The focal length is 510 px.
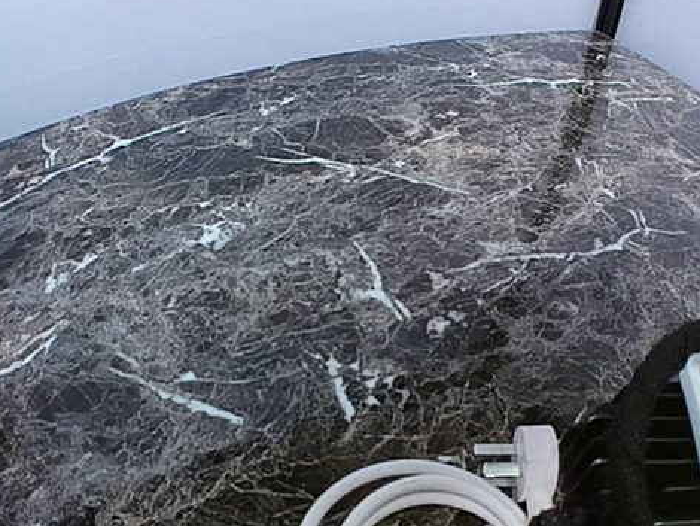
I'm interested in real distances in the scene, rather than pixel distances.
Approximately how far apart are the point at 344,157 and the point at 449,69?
22.5 centimetres

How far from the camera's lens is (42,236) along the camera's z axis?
1.091 feet

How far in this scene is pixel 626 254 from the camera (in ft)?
1.145

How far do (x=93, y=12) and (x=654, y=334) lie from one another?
555mm

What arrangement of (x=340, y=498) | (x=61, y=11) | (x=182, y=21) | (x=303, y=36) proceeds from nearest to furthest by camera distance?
(x=340, y=498) → (x=61, y=11) → (x=182, y=21) → (x=303, y=36)

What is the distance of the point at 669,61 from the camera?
0.705 m

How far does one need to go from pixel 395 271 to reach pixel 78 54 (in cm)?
39.3

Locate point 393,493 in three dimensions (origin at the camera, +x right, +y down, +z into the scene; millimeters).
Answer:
(21, 101, 210)

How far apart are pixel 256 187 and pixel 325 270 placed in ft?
0.328

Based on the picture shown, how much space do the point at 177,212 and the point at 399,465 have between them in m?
0.239

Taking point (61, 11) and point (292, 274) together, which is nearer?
point (292, 274)

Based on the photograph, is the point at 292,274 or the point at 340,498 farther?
the point at 292,274

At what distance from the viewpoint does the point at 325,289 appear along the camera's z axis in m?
0.309

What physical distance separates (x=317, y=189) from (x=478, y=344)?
168 mm

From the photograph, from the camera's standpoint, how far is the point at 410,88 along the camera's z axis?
0.504 metres

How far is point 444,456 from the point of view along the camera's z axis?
23.8 cm

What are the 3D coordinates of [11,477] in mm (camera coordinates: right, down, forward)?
(-174, 111, 207)

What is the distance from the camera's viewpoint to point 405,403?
0.849 ft

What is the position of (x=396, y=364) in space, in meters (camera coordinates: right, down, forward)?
(0.026, 0.055, 0.275)

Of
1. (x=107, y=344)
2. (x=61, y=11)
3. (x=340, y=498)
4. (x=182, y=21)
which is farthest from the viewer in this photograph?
(x=182, y=21)

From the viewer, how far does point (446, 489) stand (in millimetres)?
210

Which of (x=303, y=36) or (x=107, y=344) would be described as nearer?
(x=107, y=344)

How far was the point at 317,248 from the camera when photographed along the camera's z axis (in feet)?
1.100
